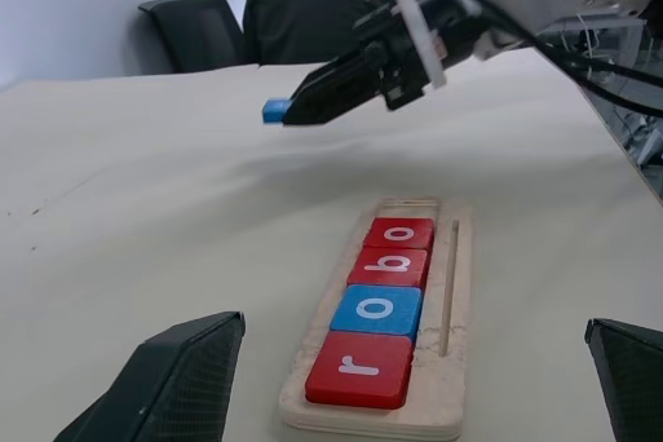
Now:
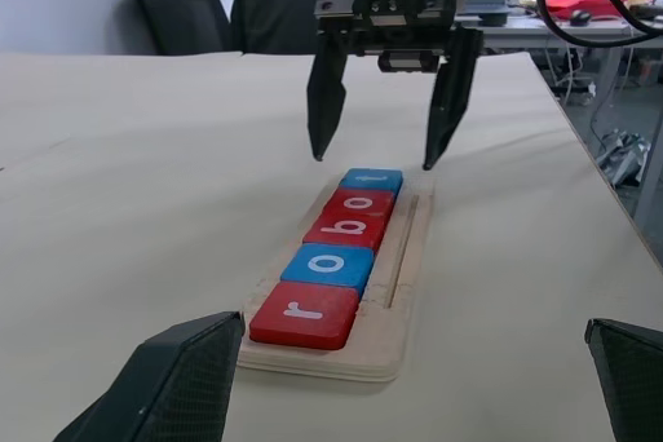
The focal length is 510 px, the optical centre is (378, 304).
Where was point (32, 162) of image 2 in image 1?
[65, 200]
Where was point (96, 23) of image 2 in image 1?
[112, 44]
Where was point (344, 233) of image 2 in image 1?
[388, 271]
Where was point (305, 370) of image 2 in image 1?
[365, 431]
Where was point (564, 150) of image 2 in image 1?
[601, 153]
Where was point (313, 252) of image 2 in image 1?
[360, 296]
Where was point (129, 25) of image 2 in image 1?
[144, 41]
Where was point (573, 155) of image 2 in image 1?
[612, 159]
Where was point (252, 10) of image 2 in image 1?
[265, 17]
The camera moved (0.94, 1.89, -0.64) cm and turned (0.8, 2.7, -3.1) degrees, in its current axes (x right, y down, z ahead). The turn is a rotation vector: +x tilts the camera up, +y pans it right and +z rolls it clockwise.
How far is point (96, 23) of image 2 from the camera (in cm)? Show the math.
In image 1: (112, 44)
Lens distortion: too large to triangulate
Depth ≈ 91.3 cm
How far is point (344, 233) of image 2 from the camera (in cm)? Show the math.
In image 1: (388, 271)
Lens distortion: small
With the camera's turn undone = (388, 271) rotated by (-0.8, -2.7, 3.1) degrees = (366, 278)
Disparity in y = 278 − 233 = 45 px
Pixels from centre = 278 − 304 = -26 px
Depth = (focal length × move down − pixels from centre × move ahead) ÷ disparity = (510 × 1.89 − (-26) × (-0.64)) ÷ 45 = (963.9 − 16.64) ÷ 45 = 947.26 ÷ 45 = 21.1 cm
